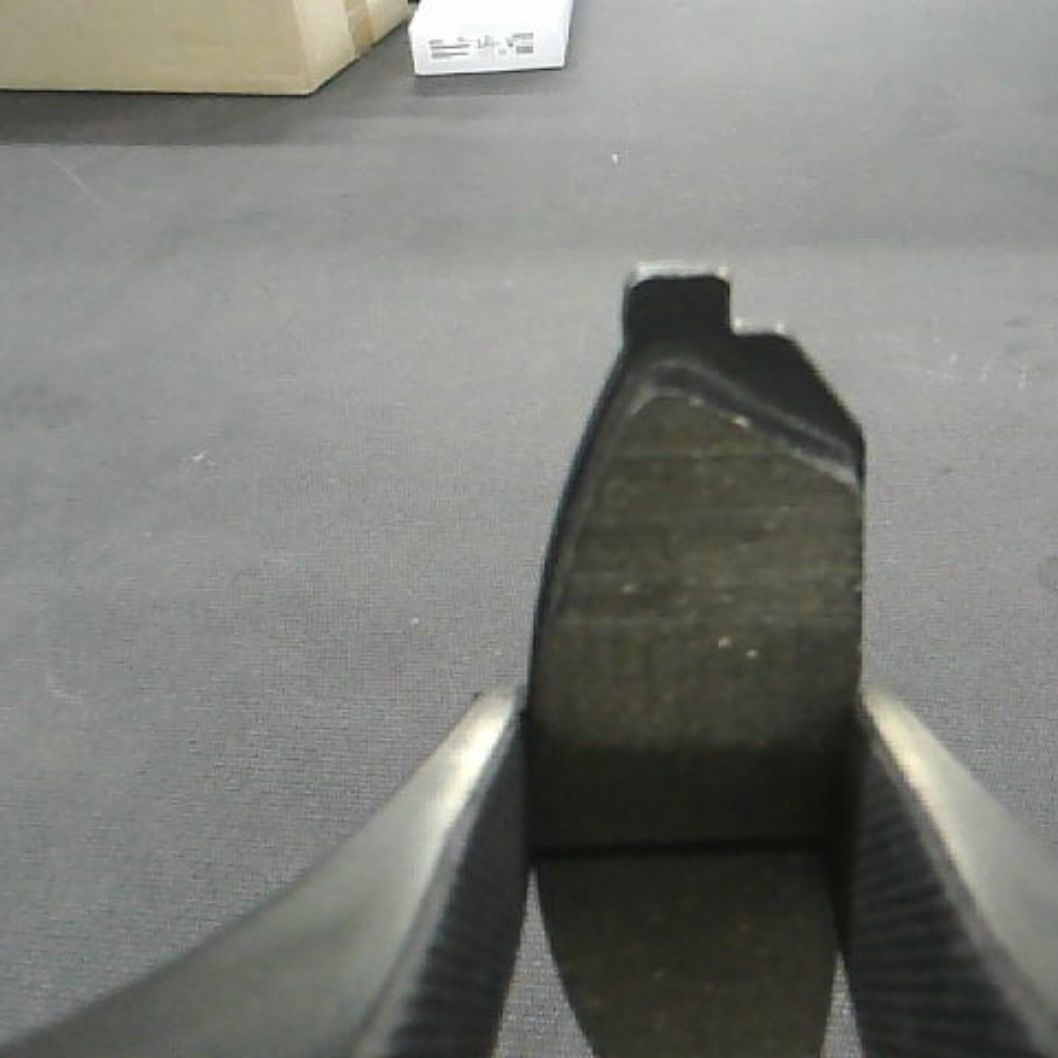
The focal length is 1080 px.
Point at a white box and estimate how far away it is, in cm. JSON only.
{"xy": [455, 34], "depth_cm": 97.6}
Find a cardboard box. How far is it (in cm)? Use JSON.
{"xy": [113, 45], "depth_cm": 96.3}
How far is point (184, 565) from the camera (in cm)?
48.5
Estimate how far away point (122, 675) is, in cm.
43.5
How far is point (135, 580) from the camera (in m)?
0.479
